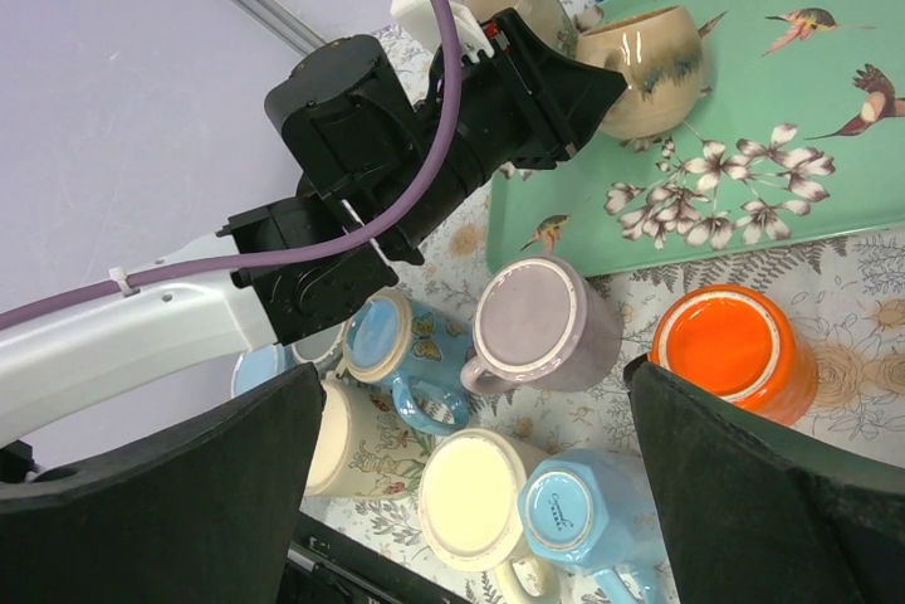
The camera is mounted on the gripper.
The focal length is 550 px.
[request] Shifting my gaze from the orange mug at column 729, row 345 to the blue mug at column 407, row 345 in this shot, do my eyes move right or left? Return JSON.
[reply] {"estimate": "left"}
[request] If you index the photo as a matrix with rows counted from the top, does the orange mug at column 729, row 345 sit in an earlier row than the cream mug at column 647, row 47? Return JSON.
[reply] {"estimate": "no"}
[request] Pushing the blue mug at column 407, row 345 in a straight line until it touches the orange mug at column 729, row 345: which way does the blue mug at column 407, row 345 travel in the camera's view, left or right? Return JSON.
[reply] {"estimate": "right"}
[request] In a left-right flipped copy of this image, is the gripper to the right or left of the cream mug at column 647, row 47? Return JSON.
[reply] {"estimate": "right"}
